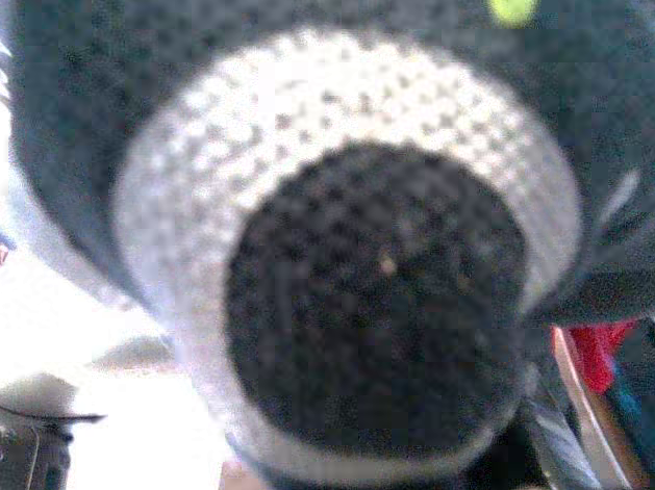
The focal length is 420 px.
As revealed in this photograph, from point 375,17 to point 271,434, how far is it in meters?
0.07

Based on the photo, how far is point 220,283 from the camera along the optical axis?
68 millimetres

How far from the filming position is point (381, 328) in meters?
0.07

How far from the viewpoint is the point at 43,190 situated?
2.79 inches

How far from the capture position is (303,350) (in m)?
0.07

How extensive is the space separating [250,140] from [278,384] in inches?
1.64

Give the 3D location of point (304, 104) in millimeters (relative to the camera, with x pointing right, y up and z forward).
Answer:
(-3, 20, 60)

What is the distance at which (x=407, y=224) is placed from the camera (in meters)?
0.06

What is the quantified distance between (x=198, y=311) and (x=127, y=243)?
17 millimetres

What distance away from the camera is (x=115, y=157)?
6.3cm

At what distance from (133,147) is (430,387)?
0.207ft

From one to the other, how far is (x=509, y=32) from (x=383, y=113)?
0.075ft

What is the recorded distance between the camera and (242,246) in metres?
0.07

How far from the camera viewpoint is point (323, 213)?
0.06m

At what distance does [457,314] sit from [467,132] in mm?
30

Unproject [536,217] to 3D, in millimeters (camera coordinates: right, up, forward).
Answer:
(35, 5, 71)

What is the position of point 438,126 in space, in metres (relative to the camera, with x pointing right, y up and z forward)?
(0.017, 0.018, 0.062)

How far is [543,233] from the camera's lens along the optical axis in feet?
0.24
